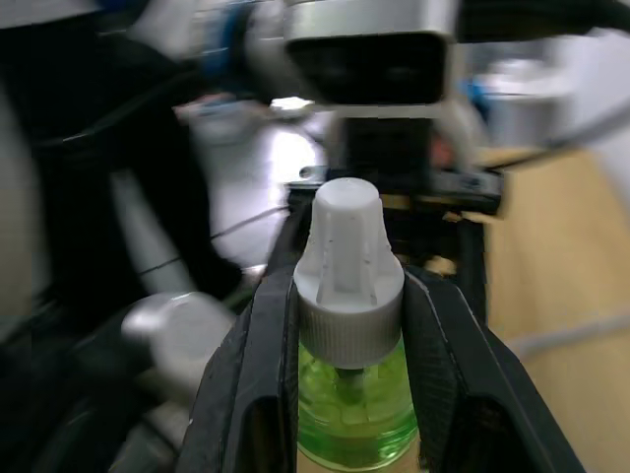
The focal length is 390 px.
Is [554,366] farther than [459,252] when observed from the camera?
Yes

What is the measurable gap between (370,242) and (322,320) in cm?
2.0

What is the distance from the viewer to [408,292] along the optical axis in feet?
0.29

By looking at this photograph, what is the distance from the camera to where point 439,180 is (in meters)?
0.15

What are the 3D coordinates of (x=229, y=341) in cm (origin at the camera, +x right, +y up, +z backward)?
(-1.5, -2.0, -7.0)

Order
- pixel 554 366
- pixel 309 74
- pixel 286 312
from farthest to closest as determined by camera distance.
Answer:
pixel 554 366
pixel 309 74
pixel 286 312

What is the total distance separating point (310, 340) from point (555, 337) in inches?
11.79

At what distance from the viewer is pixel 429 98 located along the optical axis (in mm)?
119

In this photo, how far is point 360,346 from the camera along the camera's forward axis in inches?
3.36

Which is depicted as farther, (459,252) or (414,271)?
(459,252)

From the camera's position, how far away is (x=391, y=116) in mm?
136

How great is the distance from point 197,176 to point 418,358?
94.7cm

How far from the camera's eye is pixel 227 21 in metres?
0.23

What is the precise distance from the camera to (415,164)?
0.15 metres

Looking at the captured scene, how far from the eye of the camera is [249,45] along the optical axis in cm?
22.5

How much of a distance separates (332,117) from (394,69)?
0.131 feet

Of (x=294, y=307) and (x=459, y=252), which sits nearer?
(x=294, y=307)

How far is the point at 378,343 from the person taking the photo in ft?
0.28

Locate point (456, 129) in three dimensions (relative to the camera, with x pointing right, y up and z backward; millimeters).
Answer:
(51, 38, -139)

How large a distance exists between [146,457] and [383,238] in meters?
0.28

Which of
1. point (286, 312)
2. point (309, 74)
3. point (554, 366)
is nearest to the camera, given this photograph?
point (286, 312)

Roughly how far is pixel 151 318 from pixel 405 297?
30.5 centimetres

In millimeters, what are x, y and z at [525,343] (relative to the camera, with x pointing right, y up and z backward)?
(169, -88, -306)
